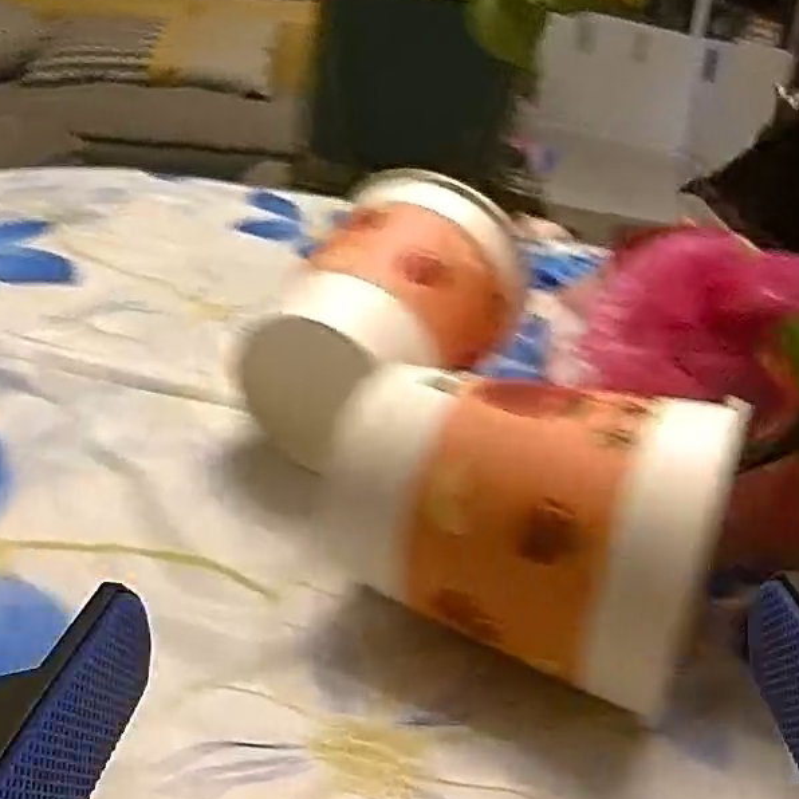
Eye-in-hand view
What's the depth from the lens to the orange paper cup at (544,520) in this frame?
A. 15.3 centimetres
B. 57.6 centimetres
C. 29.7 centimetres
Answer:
A.
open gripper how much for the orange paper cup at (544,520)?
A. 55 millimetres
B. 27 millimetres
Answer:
A.
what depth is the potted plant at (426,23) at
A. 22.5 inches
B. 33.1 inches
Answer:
A.
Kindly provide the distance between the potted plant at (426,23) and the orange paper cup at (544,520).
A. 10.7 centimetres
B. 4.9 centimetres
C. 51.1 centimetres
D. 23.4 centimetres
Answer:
C.
